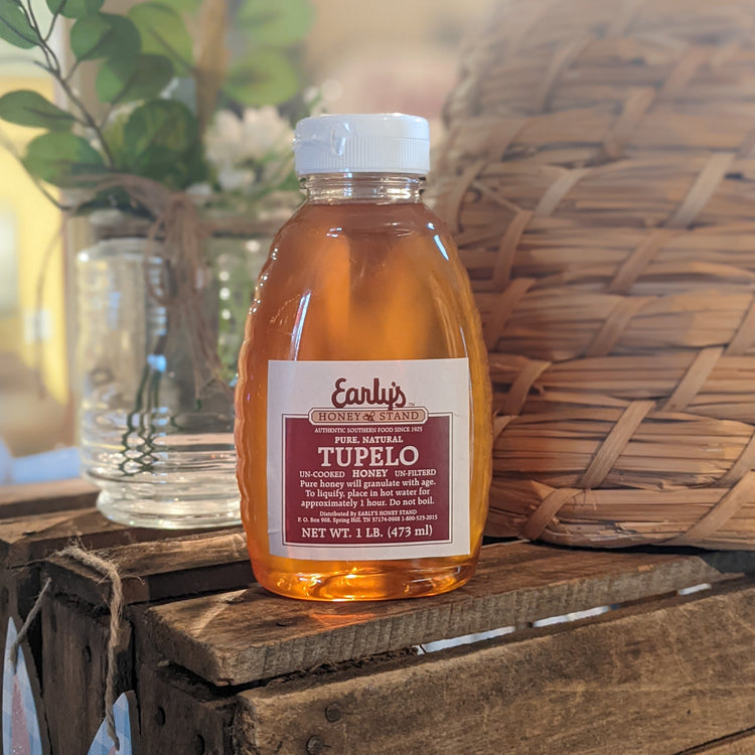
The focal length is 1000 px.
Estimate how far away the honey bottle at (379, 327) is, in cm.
42.5
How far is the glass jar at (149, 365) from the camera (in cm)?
60.4
